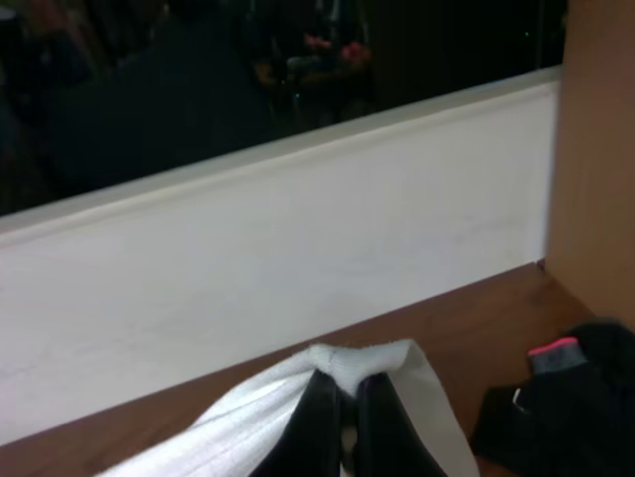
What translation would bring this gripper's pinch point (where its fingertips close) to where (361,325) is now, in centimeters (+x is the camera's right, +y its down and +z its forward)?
(8.1, 13.5, 74.1)

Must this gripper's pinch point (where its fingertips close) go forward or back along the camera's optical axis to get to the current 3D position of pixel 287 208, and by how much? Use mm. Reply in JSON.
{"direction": "forward", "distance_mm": 590}

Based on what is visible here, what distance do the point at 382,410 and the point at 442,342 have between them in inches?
28.97

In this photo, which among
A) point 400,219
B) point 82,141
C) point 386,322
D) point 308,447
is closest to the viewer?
point 308,447

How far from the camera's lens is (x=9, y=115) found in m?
0.607

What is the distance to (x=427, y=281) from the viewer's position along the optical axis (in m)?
0.827

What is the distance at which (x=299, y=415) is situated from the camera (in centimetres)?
6.9

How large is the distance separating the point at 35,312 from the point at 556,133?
0.889 m

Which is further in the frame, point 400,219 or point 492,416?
point 400,219

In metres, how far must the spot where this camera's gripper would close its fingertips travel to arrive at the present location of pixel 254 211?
0.593

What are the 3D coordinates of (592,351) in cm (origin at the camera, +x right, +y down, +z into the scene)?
(41.5, 17.1, 61.5)

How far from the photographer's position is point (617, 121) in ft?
1.866

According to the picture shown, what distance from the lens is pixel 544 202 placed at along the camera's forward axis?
0.793 metres

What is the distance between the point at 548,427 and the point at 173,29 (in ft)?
2.476

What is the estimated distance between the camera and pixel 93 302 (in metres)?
0.691

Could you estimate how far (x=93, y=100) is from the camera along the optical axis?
620 mm

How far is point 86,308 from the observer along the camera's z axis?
69.4 cm

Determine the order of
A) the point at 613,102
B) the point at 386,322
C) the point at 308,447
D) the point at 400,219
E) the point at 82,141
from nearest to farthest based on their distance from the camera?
the point at 308,447 → the point at 613,102 → the point at 82,141 → the point at 400,219 → the point at 386,322

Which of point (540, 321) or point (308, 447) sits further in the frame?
point (540, 321)

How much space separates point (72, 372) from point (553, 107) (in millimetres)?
926

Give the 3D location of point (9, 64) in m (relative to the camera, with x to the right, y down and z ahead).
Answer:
(-0.397, -0.226, 0.583)

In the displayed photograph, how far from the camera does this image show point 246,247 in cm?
70.3

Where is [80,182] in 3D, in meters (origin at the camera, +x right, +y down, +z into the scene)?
(-0.351, -0.084, 0.662)

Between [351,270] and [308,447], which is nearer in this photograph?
[308,447]

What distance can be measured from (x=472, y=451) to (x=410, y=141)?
0.467 m

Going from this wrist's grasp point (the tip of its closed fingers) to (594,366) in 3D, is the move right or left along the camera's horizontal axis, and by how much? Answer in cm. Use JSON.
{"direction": "right", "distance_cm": 40.2}

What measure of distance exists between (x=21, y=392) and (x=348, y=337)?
555mm
